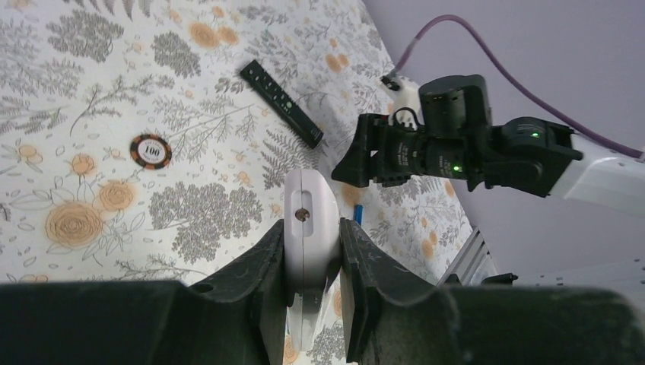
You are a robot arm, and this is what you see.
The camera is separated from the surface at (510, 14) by 656 millimetres.
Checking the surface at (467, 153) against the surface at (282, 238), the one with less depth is the surface at (282, 238).
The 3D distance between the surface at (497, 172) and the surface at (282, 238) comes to 316 millimetres.
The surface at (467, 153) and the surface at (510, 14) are 470 millimetres apart.
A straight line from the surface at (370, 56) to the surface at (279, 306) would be 730 millimetres long.
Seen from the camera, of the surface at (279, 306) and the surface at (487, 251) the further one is the surface at (487, 251).
